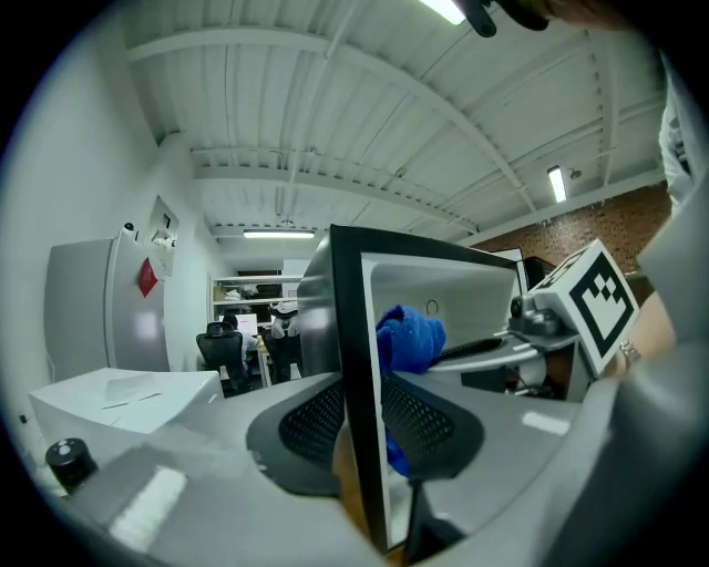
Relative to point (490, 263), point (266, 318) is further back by 278 cm.
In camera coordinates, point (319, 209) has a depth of 277 cm.
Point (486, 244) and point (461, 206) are 142 cm apart.
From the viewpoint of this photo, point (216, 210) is 216 cm away.
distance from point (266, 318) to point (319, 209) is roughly 229 cm
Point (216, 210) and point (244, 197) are 67 cm apart.
